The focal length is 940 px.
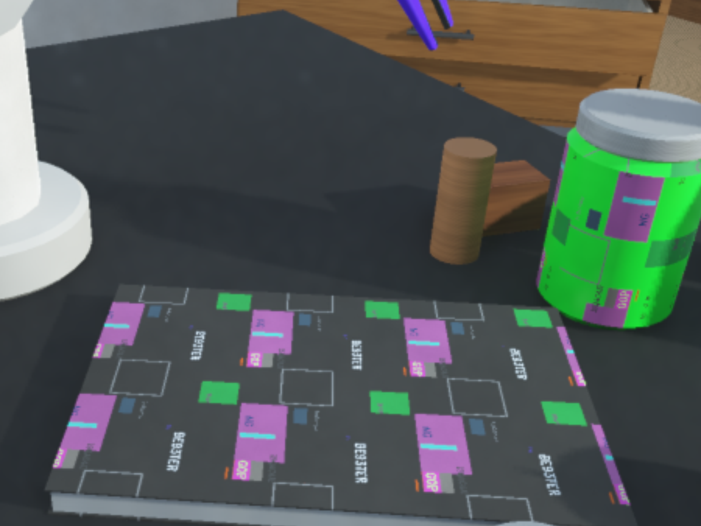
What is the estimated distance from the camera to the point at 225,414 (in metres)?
0.429

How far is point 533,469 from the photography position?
0.415 meters

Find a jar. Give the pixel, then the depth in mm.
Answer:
(628, 207), 501 mm

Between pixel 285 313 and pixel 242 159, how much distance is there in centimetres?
23.5

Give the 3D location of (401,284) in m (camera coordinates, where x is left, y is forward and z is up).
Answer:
(-0.030, 0.570, -0.013)

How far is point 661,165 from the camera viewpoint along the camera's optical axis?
492 mm

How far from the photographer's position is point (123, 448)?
403 millimetres

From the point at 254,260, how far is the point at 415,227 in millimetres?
116

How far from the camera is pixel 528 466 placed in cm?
41.7

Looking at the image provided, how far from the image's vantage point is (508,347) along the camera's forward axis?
1.623ft

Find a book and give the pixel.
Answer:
[337,419]

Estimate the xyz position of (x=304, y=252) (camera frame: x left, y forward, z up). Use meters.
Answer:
(0.029, 0.594, 0.006)

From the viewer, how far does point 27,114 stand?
523mm

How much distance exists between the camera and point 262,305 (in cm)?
51.1
